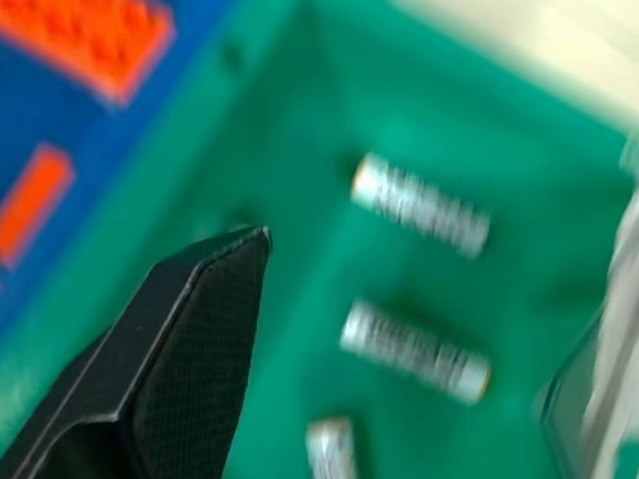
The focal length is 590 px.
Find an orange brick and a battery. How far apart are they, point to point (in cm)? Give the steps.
Orange brick: at (54, 5), depth ≈ 18.1 cm
Battery: at (372, 335), depth ≈ 19.4 cm
Gap in the image plane ≈ 14.4 cm
Depth gap = 19.4 - 18.1 = 1.3 cm
Straight-line distance = √(gap in the image plane² + depth gap²) = √(14.4² + 1.3²) = 14.5 cm
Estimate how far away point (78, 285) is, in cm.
11.5
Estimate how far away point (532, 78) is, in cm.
15.3
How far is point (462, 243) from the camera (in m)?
0.204
